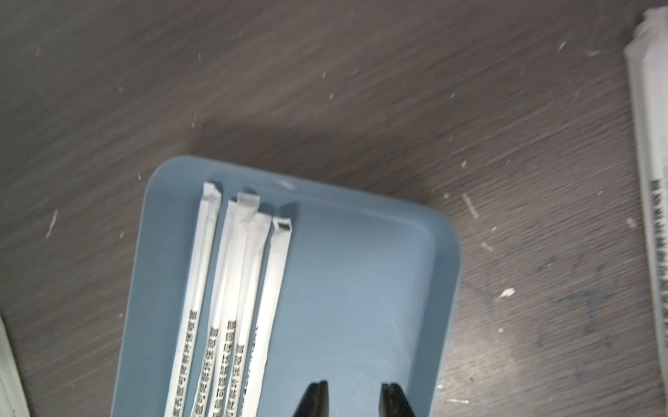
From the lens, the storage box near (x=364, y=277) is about 20.2 centimeters away.
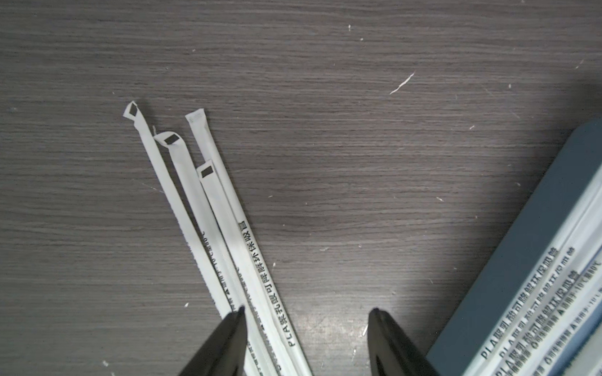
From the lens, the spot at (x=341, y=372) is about 17.2 centimeters away.
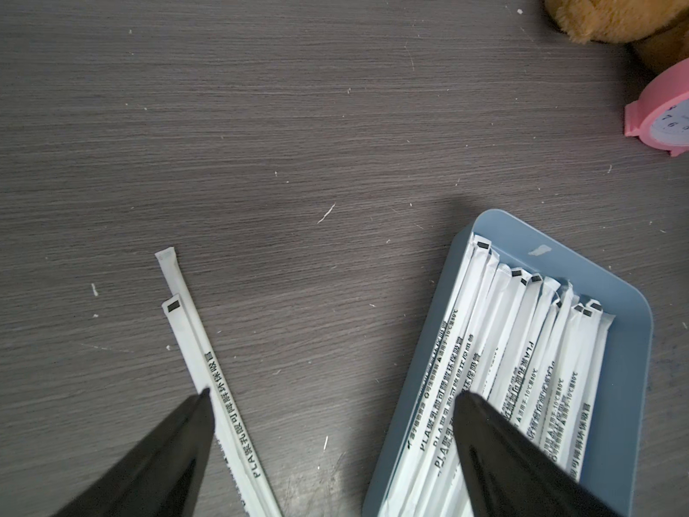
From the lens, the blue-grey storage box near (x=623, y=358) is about 27.6 centimeters away.
